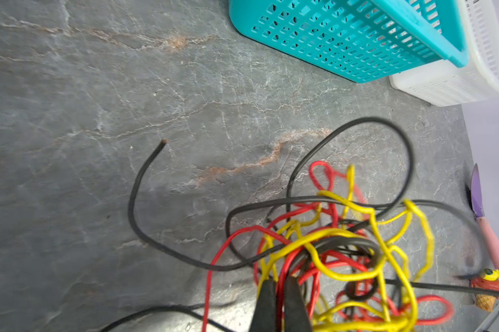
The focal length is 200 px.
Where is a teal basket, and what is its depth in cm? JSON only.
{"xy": [366, 40], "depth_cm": 18.2}
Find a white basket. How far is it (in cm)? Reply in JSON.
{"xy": [446, 85], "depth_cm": 29.9}
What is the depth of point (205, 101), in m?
0.16
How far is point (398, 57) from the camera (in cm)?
20.5
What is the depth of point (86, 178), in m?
0.12
